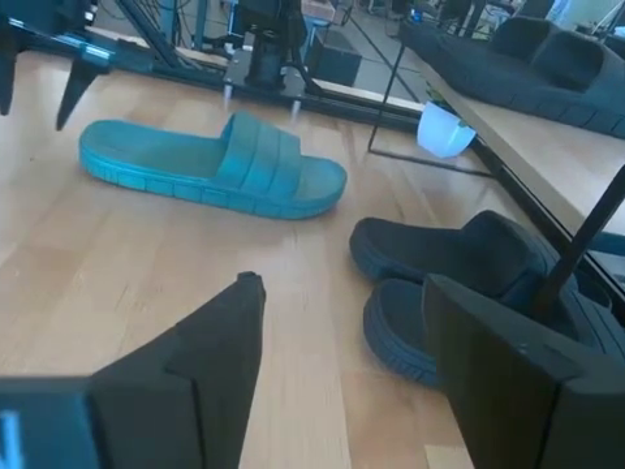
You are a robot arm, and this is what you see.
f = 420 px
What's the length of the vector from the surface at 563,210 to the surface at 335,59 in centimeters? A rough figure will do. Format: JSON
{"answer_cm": 246}
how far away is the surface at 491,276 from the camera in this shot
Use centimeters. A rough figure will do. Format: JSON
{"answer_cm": 36}
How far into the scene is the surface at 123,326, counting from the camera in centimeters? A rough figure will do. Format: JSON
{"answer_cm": 27}
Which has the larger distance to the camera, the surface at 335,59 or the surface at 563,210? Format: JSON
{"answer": "surface at 335,59"}
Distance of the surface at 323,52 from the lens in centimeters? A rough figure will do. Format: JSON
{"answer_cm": 245}
